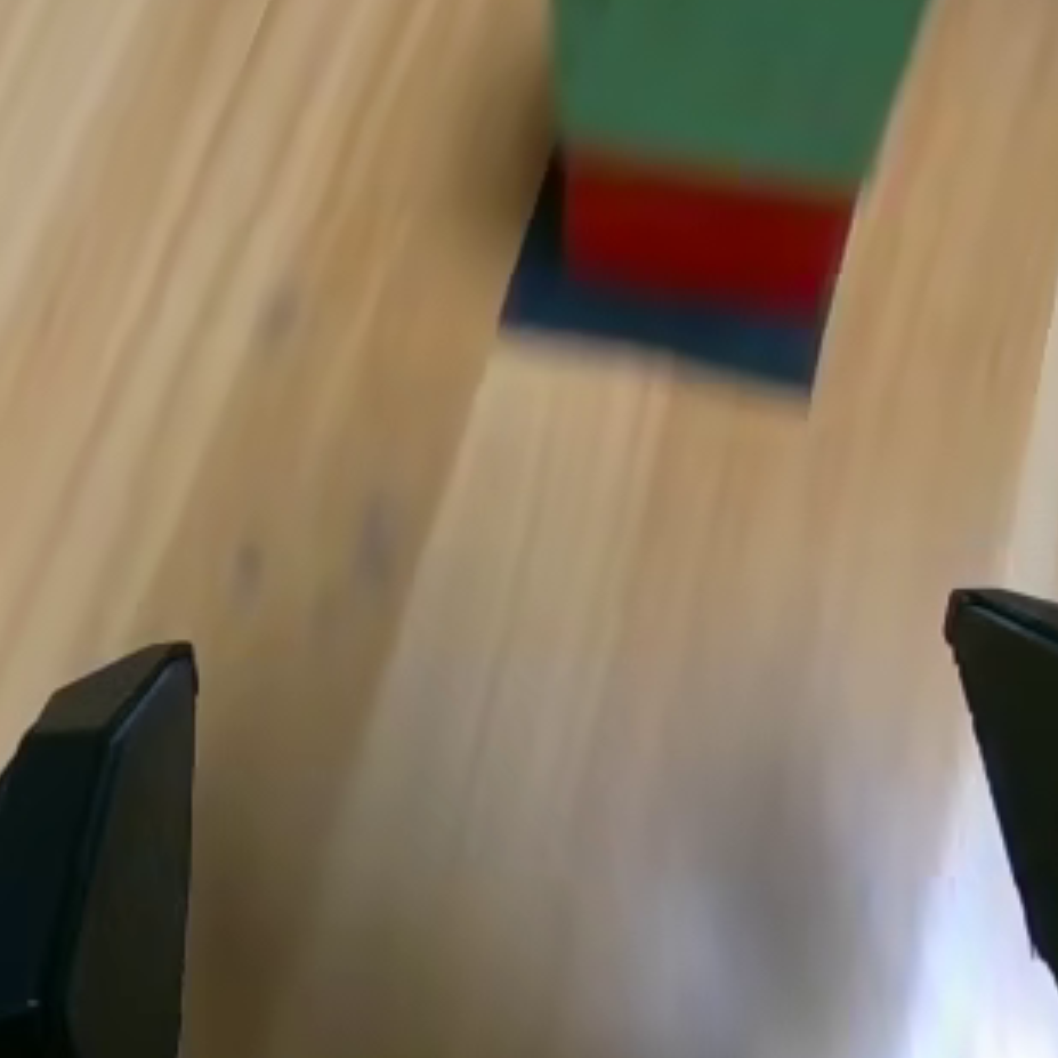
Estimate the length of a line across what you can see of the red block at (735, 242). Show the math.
Real size ≈ 3.9 cm
Endpoints: (565, 214), (839, 259)
Size in pixels = √((839 - 565)² + (259 - 214)²) = 278 px
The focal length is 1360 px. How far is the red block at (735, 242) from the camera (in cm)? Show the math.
Distance = focal length · real size / size in pixels = 1360 · 3.9 / 278 = 19.1 cm
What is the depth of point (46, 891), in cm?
8.4
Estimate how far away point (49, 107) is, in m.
0.231
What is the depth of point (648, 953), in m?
0.180
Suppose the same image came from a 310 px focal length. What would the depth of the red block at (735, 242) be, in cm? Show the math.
Distance = focal length · real size / size in pixels = 310 · 3.9 / 278 = 4.3 cm
